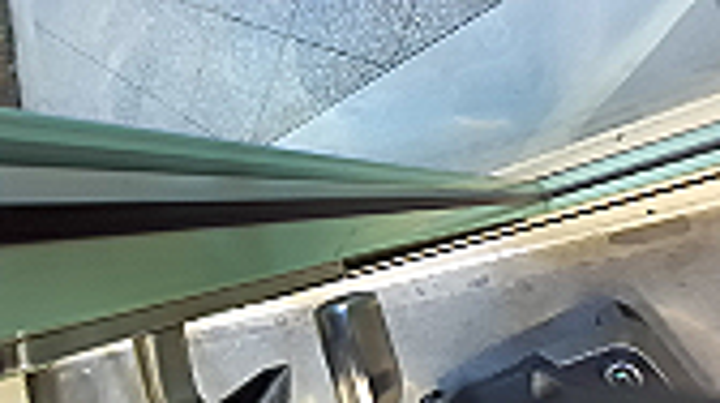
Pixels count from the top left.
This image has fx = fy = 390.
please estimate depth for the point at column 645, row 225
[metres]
Roughly 0.899 m.
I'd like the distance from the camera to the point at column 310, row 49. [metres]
Approximately 1.113 m.
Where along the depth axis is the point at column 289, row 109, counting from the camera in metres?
1.183 m.
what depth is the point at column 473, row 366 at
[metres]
It's 1.140 m away.
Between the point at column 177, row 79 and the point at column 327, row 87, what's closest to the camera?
The point at column 327, row 87 is closest.
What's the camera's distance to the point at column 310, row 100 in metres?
Estimated at 1.135 m.
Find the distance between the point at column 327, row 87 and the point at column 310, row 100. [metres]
0.066 m or so.
